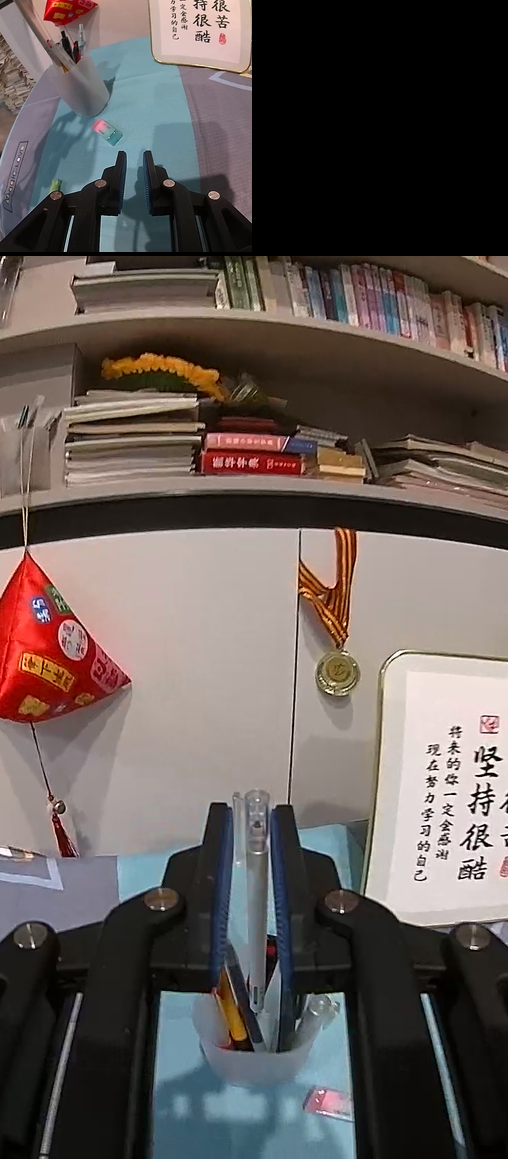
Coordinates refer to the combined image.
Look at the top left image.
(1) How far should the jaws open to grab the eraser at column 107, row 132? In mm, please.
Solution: About 21 mm.
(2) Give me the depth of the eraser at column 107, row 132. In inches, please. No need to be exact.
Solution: About 8 in.
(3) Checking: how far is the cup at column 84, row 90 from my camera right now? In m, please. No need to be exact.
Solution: About 0.20 m.
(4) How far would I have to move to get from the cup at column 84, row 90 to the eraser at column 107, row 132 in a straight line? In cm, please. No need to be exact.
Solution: About 7 cm.
